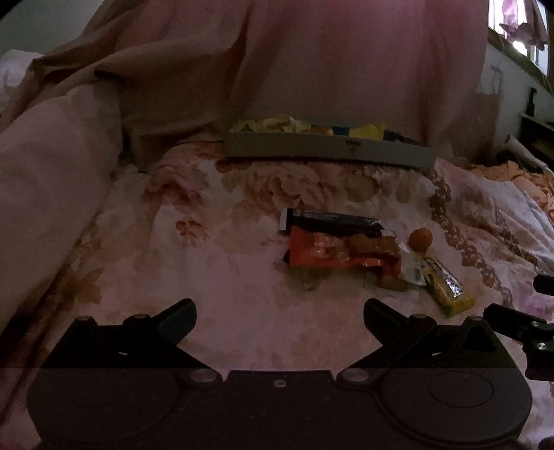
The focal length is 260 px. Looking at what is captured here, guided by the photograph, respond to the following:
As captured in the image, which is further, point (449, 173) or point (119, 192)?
point (449, 173)

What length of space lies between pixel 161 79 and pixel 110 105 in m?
0.098

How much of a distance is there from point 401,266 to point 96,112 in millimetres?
446

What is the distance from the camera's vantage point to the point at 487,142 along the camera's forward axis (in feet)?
2.458

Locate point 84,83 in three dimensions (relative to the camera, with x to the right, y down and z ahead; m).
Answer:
(-0.273, -0.218, 0.233)

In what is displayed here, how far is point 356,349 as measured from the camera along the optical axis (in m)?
0.205

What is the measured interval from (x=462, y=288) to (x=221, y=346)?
0.275 metres

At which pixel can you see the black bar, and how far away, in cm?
(332, 221), 33.3 cm

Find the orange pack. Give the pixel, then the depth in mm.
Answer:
(341, 251), 271 mm

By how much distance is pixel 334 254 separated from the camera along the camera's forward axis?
0.874ft

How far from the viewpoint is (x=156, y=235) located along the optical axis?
0.951ft

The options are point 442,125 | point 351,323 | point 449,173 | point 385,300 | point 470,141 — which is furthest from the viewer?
point 470,141

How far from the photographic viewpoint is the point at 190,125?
16.90 inches

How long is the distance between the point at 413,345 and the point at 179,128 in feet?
1.561

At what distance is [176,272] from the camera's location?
0.848 feet

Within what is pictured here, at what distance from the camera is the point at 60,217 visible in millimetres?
192

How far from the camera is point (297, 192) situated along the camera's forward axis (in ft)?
1.162

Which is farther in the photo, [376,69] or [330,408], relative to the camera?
[376,69]

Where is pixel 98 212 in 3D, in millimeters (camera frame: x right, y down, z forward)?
(-233, -36, 272)
